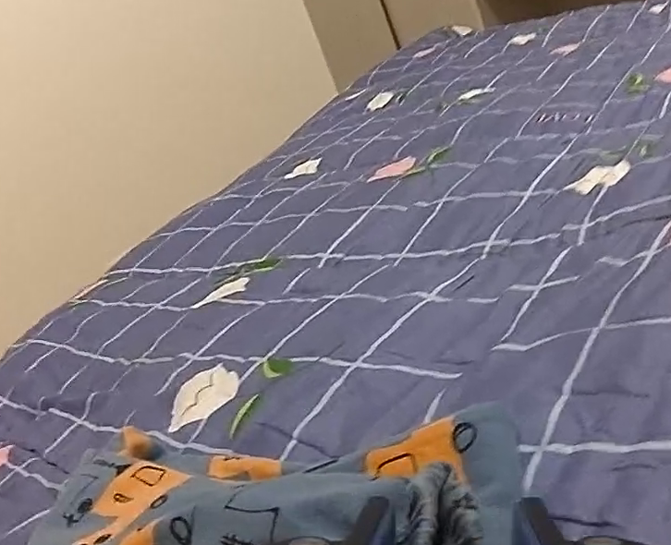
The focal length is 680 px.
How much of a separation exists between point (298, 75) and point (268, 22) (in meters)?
0.20

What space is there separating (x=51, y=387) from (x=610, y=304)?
1.393ft

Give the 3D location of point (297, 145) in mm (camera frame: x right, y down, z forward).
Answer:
(-55, -174, 936)

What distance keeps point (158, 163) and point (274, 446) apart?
148.9cm

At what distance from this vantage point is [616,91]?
63.2 centimetres

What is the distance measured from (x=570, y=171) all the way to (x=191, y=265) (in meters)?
0.35

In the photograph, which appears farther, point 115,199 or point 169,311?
point 115,199

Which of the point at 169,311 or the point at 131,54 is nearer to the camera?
the point at 169,311

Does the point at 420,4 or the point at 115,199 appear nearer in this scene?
the point at 115,199

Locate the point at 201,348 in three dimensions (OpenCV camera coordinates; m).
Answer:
(-0.090, 0.049, 0.453)

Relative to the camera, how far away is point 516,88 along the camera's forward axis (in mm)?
773

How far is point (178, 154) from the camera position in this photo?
1.75 meters

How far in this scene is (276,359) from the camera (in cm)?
39.5

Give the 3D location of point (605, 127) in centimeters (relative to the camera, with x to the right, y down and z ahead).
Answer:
(22.6, -12.9, 54.7)

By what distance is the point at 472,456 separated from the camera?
22.4 cm

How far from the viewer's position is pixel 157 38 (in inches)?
66.82

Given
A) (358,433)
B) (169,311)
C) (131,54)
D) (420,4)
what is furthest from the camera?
(420,4)

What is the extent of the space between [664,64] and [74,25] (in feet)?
4.47

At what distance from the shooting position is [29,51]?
56.38 inches

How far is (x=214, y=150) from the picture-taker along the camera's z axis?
183.5 cm

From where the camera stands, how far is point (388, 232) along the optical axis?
1.672ft

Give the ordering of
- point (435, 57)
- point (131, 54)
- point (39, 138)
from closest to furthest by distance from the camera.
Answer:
1. point (435, 57)
2. point (39, 138)
3. point (131, 54)

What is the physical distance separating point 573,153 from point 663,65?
0.843 feet
